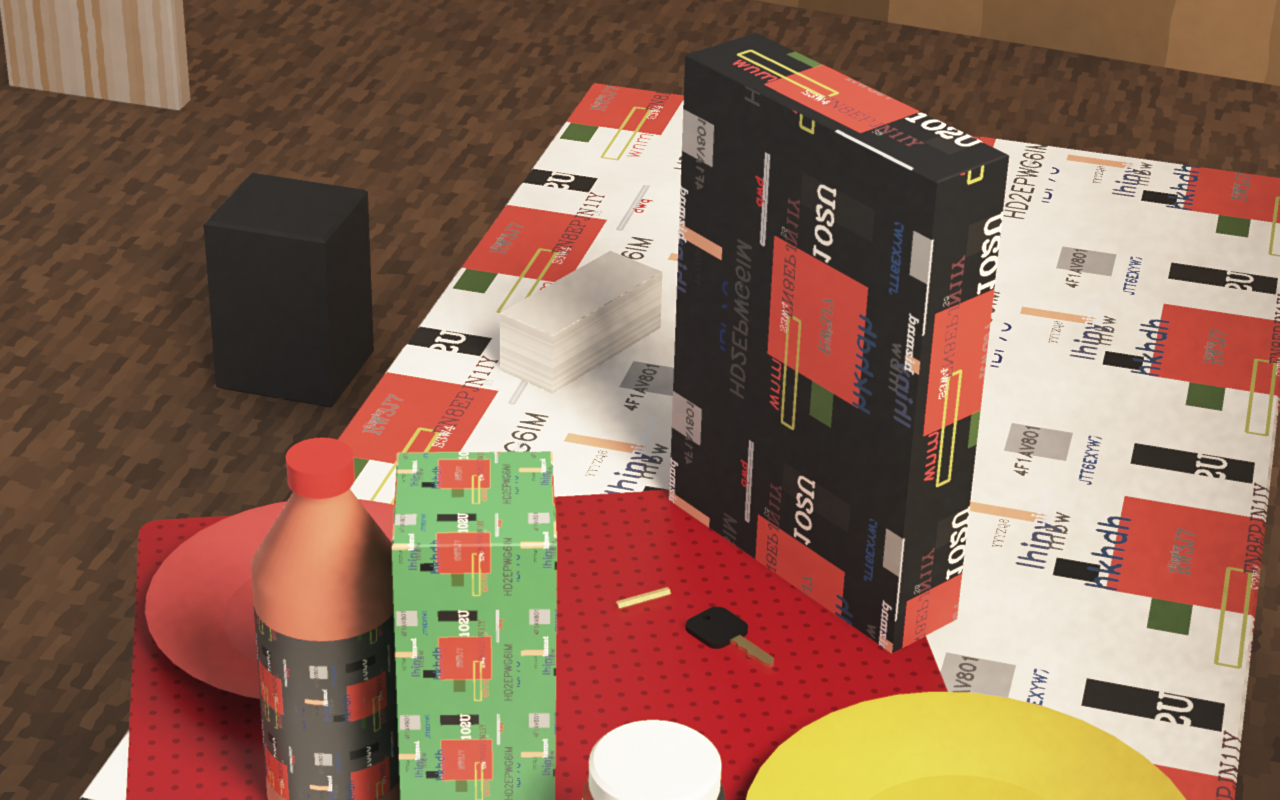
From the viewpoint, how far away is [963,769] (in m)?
1.228

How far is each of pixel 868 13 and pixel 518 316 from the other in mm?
2259

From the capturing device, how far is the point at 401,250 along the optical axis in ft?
9.975

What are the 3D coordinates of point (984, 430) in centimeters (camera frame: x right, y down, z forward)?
(20.9, 1.9, 150.8)

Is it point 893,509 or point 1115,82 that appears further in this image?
point 1115,82

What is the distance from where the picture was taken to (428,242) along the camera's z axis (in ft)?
10.039

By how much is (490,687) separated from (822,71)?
14.92 inches

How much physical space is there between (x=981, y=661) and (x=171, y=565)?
0.437 metres

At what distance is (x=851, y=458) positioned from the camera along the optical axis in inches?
50.67

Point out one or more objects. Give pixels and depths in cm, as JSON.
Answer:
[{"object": "block", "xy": [580, 321], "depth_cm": 152.8}]

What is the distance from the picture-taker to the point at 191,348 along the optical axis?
9.281 feet

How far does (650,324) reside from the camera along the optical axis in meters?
1.593

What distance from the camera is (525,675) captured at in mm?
1094

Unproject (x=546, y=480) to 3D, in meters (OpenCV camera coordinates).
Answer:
(-0.041, 0.036, 1.099)

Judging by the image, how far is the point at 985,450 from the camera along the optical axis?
148.9cm

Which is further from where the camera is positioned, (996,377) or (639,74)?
(639,74)

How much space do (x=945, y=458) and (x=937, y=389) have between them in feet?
0.154
